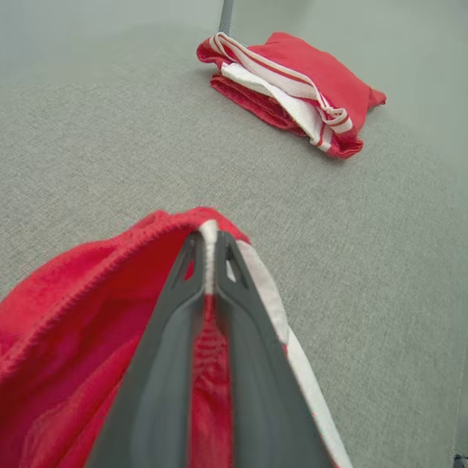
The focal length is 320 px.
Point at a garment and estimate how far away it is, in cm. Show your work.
Pixel: (281, 77)
Opposite edges: (205, 40), (363, 122)
Apparent size = sqrt((363 - 205)^2 + (122 - 40)^2) = 178 px
Real size: about 18.1 cm
Distance = focal length * real size / apparent size = 320 * 18.1 / 178 = 32.5 cm
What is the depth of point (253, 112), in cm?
31.2
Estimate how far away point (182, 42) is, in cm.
41.2
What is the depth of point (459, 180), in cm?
32.9
